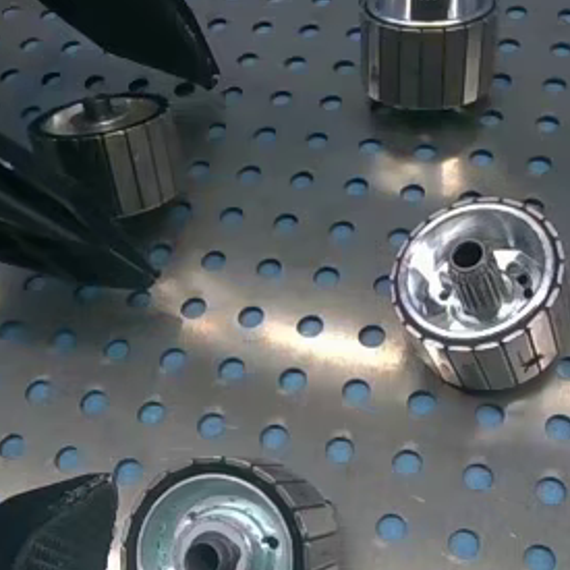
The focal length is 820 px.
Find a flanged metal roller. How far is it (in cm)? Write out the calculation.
Pixel: (430, 27)
Edge pixels: (361, 39), (494, 39)
Size in pixels = 494 - 361 = 133 px
Actual size ~ 3.6 cm
Depth = focal length * actual size / size in pixels = 820 * 3.6 / 133 = 22.2 cm
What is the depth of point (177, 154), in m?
0.225
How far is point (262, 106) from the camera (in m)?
0.251
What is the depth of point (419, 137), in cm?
23.9
